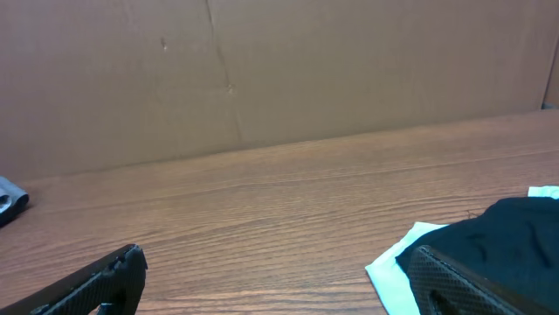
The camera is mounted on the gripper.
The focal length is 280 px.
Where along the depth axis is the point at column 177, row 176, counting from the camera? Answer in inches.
23.0 inches
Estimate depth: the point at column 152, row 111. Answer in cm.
60.9 centimeters
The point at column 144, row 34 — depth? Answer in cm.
53.8 centimeters
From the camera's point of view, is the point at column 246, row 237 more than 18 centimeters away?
Yes
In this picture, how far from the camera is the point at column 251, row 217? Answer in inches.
16.6 inches
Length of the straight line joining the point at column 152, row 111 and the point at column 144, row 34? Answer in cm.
15.4 centimeters
